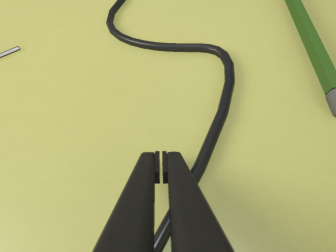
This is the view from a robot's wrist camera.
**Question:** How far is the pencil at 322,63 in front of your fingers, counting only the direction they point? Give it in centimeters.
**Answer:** 2.5 cm.

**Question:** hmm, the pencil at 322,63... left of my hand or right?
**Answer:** Right.

